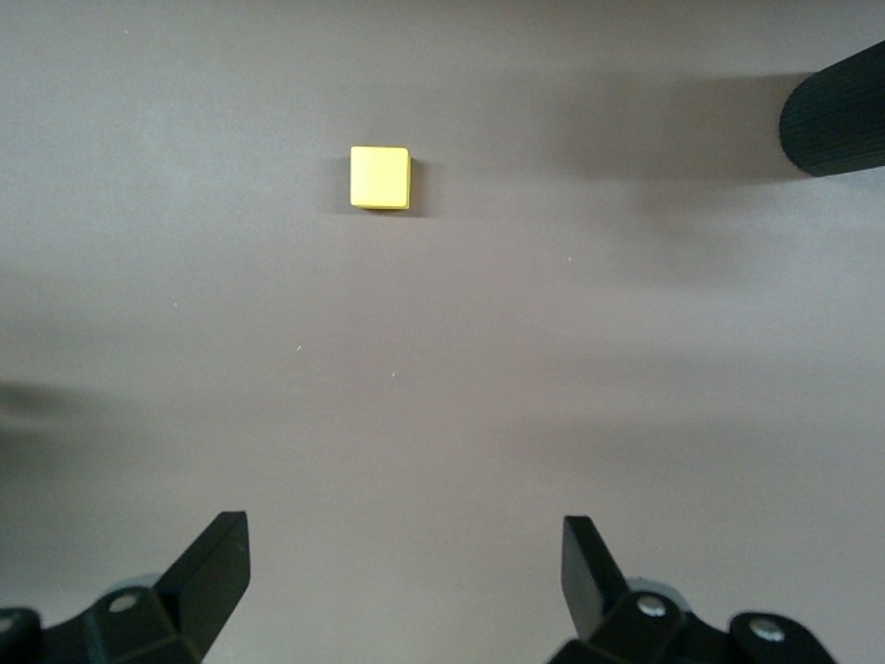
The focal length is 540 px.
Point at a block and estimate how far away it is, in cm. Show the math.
Position in the image: (379, 169)
Edges: (380, 147), (380, 208)
Span in the image = 208 − 147 = 61 px
Physical span ≈ 5.1 cm
Distance from the camera = focal length × physical span / span in the image = 540 × 5.1 / 61 = 45.1 cm
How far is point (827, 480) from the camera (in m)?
0.56
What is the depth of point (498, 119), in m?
0.50
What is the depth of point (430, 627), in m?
0.60
